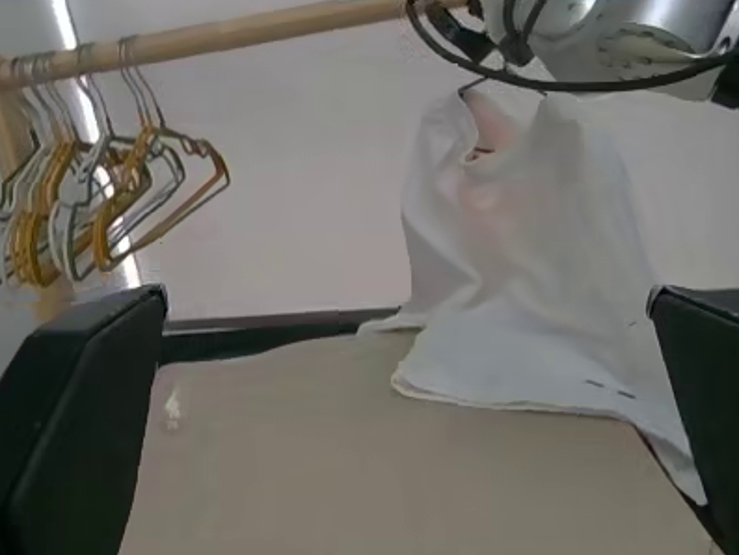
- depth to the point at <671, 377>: 108mm
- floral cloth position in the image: not in frame
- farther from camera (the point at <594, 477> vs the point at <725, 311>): the point at <594, 477>
